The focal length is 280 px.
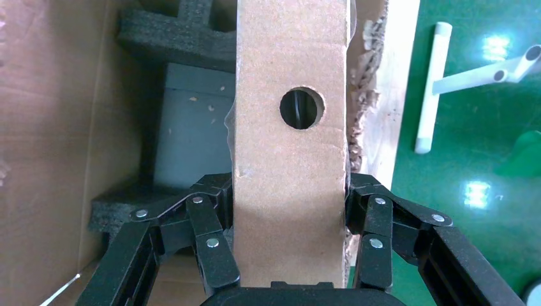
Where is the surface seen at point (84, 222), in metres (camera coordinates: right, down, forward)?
(-0.236, 0.083, 0.346)

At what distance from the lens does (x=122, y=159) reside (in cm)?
42.4

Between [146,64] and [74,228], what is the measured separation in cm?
26.4

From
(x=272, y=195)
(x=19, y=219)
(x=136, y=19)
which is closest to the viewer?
(x=272, y=195)

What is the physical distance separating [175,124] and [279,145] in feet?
1.261

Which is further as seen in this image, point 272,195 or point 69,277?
point 69,277

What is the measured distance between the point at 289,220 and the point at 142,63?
0.421 m

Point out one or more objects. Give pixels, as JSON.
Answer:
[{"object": "box", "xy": [289, 127]}]

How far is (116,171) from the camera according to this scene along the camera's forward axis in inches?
16.09

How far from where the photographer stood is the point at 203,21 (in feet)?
1.198

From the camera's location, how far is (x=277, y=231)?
12.6cm

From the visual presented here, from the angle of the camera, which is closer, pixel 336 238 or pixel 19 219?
pixel 336 238

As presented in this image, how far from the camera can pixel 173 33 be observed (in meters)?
0.359

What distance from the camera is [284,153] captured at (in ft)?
0.408

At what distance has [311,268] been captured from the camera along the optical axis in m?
0.128

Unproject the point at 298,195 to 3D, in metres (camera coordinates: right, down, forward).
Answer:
(0.012, 0.018, 0.126)

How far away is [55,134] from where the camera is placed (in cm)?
27.6

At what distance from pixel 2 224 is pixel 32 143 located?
0.071m
